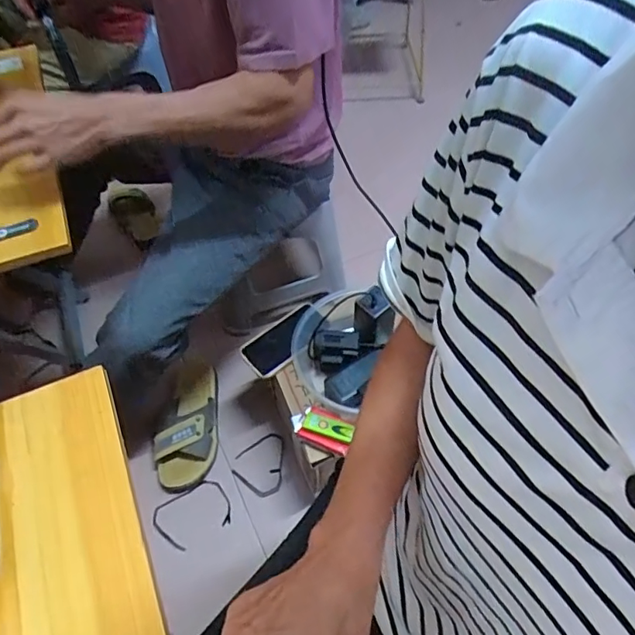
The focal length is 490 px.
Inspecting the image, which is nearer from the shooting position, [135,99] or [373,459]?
[373,459]

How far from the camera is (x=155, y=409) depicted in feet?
3.079

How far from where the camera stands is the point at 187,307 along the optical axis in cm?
73.7

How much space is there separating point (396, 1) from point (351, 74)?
53.6cm

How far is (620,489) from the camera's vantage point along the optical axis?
7.33 inches

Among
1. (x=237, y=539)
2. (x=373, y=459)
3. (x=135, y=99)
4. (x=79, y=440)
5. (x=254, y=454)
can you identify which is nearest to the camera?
(x=373, y=459)

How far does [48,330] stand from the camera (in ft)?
3.746

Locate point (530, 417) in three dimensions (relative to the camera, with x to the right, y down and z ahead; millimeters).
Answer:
(91, 43, 210)

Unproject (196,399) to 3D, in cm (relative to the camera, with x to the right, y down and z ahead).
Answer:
(-24.0, 16.3, 97.3)

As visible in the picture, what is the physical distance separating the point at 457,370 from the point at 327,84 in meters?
0.643

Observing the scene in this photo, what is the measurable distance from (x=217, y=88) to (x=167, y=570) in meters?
0.750

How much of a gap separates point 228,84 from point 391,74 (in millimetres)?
1530

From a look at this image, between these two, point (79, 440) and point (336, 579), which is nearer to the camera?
point (336, 579)

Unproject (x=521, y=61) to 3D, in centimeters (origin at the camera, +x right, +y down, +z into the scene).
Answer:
(8.9, -11.2, 21.5)

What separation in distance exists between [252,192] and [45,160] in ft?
0.981

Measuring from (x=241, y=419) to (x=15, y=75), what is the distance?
76.9cm

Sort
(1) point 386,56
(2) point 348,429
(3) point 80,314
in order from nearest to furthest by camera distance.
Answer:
(2) point 348,429 → (3) point 80,314 → (1) point 386,56

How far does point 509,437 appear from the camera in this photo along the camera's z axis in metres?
0.223

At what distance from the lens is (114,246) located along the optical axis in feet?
4.131

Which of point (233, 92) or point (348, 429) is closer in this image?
point (233, 92)

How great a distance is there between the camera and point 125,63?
1.370 metres

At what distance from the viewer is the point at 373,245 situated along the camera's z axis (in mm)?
1237

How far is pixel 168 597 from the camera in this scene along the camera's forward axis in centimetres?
79.0
